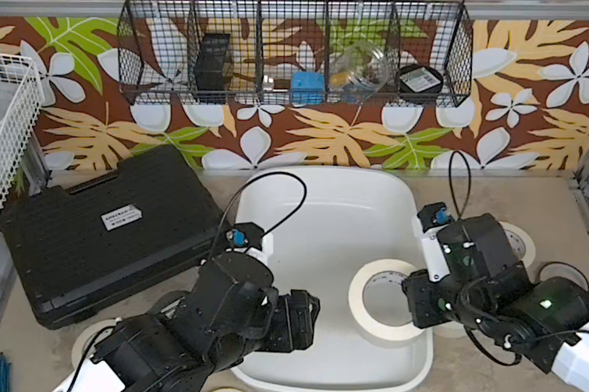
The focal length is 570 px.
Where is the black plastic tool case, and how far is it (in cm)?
(99, 241), 103.1 cm
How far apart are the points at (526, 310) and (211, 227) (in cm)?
62.7
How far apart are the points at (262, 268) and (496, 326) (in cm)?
23.4
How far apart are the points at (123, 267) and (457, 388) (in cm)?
59.7
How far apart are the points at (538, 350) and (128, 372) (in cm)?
37.5
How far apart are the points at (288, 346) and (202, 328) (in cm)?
13.6
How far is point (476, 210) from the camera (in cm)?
117.7
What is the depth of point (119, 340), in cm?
50.5
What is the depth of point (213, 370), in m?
0.52
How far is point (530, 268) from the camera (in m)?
1.06
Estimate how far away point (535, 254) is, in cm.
105.9
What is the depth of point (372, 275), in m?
0.79
